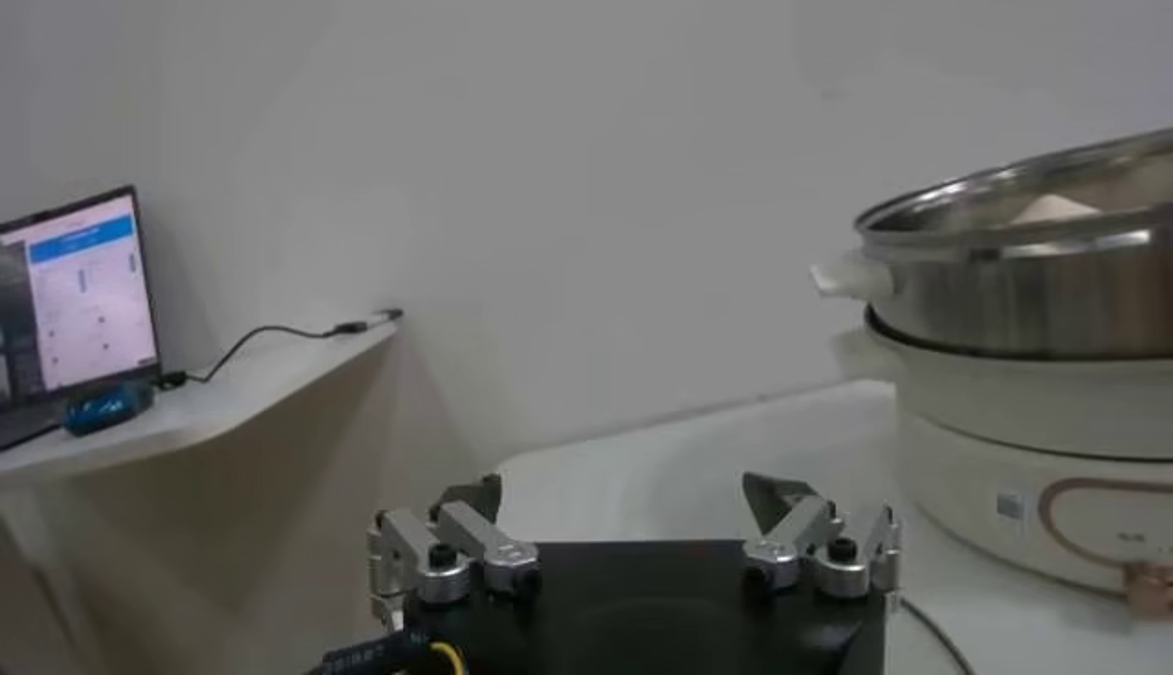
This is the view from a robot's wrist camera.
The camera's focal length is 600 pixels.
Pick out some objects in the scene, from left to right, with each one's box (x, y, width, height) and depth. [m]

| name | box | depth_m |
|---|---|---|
| laptop | [0, 185, 161, 264] | 0.748 |
| blue computer mouse | [62, 382, 92, 55] | 0.514 |
| black cable | [156, 308, 247, 83] | 0.668 |
| stainless steel steamer pot | [812, 130, 361, 230] | 0.286 |
| white electric cooker | [812, 130, 361, 486] | 0.313 |

